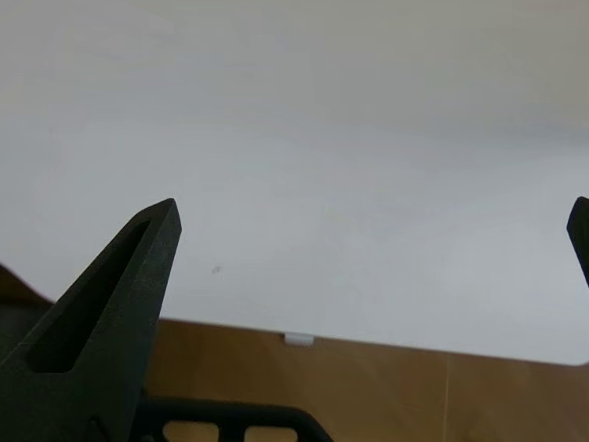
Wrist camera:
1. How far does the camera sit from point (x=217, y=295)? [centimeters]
32.7
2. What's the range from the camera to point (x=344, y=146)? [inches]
14.6
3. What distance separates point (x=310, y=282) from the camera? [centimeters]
34.1
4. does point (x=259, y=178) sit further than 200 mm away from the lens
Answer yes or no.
Yes
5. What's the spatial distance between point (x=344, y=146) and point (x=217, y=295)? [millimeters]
141
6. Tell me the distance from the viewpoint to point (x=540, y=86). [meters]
0.422
